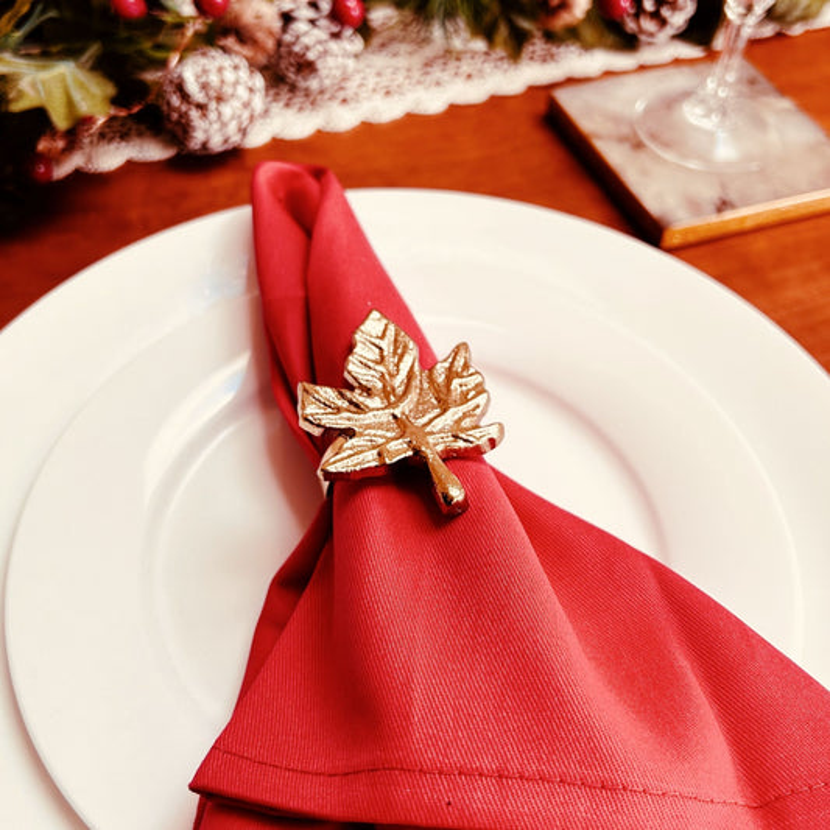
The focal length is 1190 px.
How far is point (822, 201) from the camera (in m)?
0.487
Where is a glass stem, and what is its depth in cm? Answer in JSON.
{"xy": [720, 78], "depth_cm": 51.0}
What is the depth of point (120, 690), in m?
0.345
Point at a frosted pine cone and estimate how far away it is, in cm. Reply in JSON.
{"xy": [212, 100], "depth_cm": 48.6}
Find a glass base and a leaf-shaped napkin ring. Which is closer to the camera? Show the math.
Glass base: pixel (709, 130), depth: about 51.2 cm
Leaf-shaped napkin ring: pixel (400, 411), depth: about 37.3 cm
Compare the depths: 37.3 < 51.2
Answer: leaf-shaped napkin ring
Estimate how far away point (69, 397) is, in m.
0.398
